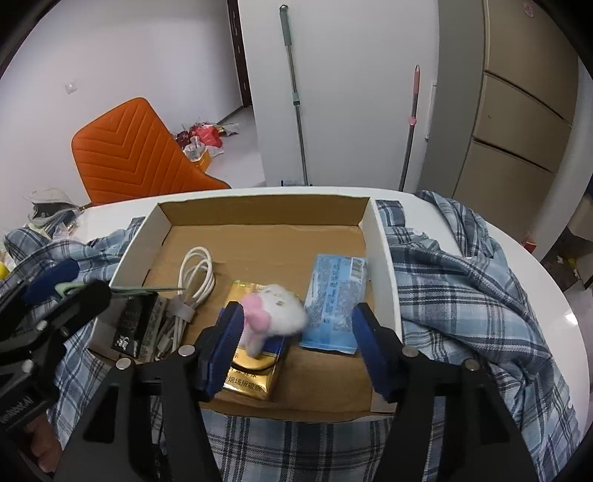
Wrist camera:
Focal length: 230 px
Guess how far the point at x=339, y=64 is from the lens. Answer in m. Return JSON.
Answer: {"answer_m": 0.81}
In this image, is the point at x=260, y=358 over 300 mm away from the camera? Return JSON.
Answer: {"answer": false}
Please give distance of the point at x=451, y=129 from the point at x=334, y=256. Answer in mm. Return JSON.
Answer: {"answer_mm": 923}
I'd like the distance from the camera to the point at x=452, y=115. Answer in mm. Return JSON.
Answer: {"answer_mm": 647}
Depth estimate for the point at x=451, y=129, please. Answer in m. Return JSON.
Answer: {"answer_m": 0.68}
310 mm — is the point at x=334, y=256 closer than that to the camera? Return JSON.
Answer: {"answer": true}
